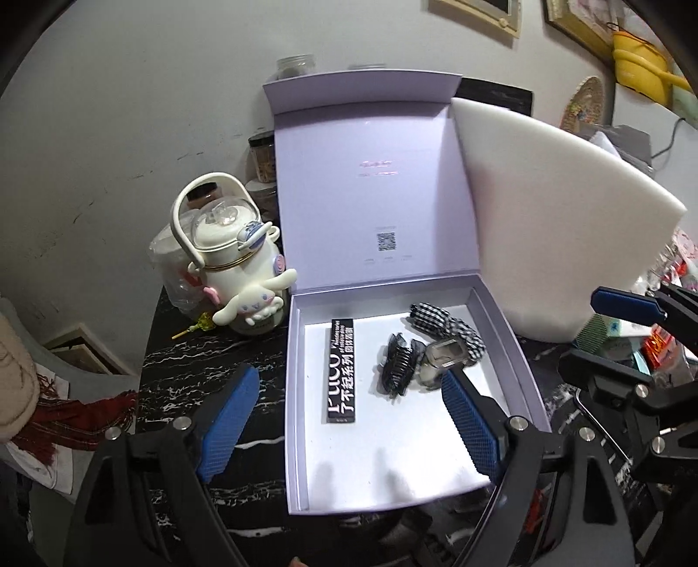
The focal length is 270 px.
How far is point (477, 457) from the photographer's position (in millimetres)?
70

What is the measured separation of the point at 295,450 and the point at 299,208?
240 millimetres

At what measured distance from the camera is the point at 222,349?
0.317 meters

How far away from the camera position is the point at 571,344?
267mm

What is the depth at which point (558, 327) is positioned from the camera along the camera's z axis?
0.846ft

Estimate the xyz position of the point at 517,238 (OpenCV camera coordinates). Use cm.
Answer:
(18.1, -6.0, 24.0)

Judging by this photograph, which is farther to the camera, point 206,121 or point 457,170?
point 206,121

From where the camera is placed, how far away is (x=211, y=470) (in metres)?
0.060

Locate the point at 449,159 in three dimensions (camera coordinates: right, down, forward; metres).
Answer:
(0.120, -0.159, 0.270)

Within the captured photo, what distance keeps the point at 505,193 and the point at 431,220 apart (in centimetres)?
9.1

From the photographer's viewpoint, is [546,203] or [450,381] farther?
[546,203]

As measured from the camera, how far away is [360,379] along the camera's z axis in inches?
10.78

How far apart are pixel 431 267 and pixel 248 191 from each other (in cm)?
31.1

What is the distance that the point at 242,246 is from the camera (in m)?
0.224

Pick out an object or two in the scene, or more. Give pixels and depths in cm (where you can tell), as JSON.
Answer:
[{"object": "white foam board", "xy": [558, 227], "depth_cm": 19.7}, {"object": "black-and-white checked fabric band", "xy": [445, 327]}, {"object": "lavender gift box", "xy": [520, 361], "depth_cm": 21.5}, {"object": "lid", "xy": [374, 188], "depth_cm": 27.5}, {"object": "smoky translucent square case", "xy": [442, 363], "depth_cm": 23.3}, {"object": "black marbled tabletop", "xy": [209, 367], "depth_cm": 29.9}]

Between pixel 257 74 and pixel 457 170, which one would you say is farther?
pixel 257 74

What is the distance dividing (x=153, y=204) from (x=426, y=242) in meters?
0.488

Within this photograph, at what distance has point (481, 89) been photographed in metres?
0.241
